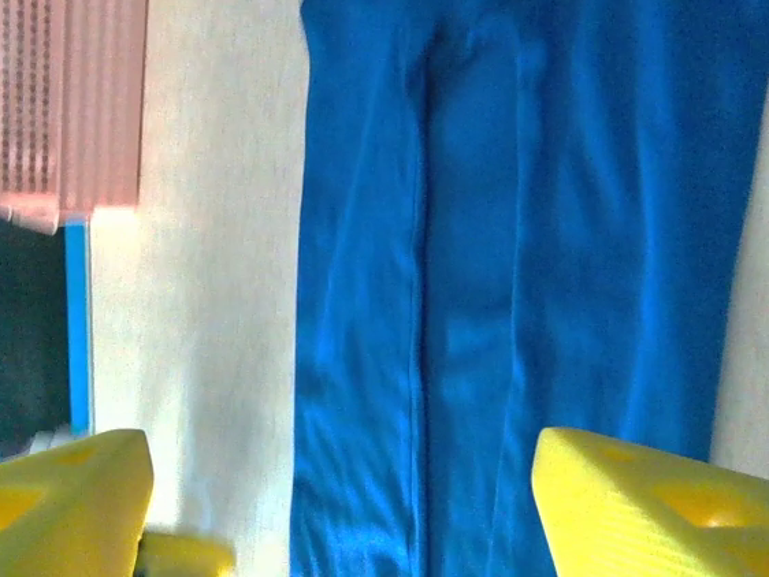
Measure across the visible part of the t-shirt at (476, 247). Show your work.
Actual size ≈ 25.5 cm
Opposite edges: (298, 244), (736, 252)
Size in the image = √((736 - 298)² + (252 - 244)²) = 438 px
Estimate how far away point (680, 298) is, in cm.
22.1
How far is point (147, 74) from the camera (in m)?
0.54
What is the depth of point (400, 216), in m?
0.32
